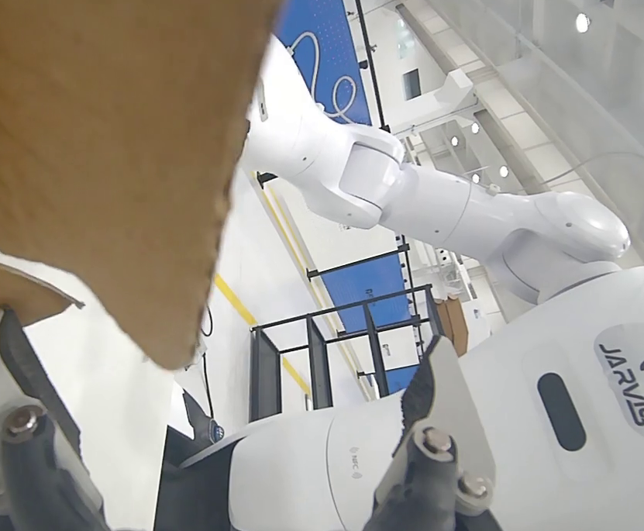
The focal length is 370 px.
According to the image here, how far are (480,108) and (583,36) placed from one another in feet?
4.822

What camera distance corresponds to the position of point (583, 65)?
443.6cm

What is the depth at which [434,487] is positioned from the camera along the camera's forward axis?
7.6cm

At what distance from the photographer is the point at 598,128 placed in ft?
14.497

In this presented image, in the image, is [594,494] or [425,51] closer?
[594,494]

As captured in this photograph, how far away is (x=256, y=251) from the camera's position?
9.377 feet

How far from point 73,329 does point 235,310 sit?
1912 millimetres

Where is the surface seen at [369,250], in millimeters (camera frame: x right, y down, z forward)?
(467, -141, 4036)

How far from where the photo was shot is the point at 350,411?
0.530 metres

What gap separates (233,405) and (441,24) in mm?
6084

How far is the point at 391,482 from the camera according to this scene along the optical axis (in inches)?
3.24

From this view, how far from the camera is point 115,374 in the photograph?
0.346m

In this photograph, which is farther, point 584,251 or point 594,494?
point 584,251

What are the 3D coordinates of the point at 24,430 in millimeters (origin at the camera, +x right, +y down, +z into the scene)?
(-63, 35, 63)

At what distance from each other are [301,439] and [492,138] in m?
5.865

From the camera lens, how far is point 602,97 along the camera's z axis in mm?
4327

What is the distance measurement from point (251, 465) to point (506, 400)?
365 millimetres

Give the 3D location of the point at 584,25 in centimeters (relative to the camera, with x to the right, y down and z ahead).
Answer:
(252.6, -230.7, 425.0)

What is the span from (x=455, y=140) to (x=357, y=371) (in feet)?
11.560

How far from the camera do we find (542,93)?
16.421ft

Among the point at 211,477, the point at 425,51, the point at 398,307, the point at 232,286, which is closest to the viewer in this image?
the point at 211,477

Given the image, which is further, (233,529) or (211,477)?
(211,477)

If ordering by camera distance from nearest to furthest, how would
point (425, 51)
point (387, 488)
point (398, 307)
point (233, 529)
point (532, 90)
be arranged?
point (387, 488)
point (233, 529)
point (398, 307)
point (532, 90)
point (425, 51)
